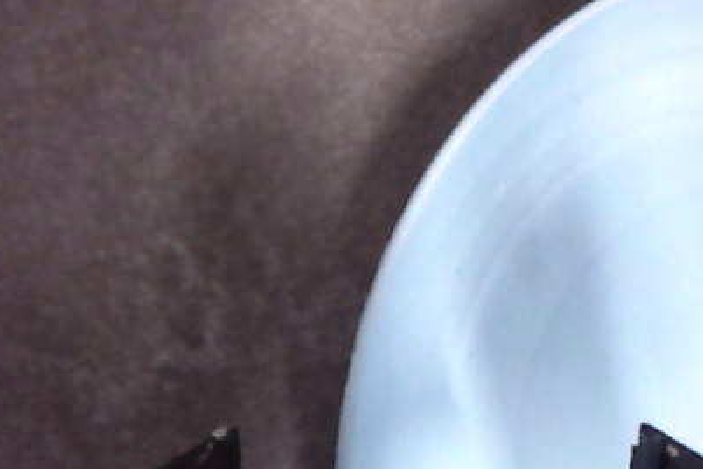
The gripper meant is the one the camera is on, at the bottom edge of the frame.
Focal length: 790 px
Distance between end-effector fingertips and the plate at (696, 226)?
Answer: The distance separating the plate at (696, 226) from the fingertips is 8.0 cm.
